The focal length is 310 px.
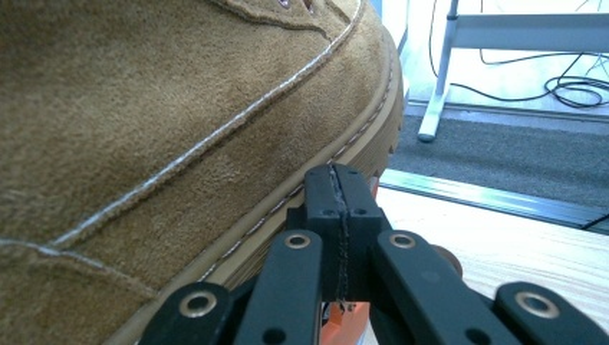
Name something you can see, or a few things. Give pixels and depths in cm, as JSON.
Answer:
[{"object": "boot", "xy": [164, 121], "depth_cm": 8.6}]

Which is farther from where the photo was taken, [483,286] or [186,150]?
[483,286]

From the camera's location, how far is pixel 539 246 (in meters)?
0.29

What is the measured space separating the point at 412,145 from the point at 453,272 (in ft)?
4.43

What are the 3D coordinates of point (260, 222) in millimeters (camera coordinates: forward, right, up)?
(98, -13, -16)

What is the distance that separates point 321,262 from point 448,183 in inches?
47.71

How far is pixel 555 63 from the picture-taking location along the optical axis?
1.62 m

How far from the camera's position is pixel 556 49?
124.3 cm

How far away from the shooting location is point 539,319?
1.98 inches

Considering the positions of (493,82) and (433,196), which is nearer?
(433,196)

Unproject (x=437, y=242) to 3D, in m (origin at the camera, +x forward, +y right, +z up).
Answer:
(0.308, 0.132, -0.070)

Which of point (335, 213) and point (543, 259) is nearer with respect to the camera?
point (335, 213)

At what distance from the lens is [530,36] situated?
4.091ft

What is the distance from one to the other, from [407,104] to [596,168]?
2.504ft

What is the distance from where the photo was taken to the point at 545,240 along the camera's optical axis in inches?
11.53

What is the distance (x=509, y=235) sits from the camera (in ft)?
0.99

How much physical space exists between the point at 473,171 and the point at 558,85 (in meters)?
0.77

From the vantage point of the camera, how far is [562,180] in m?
1.10
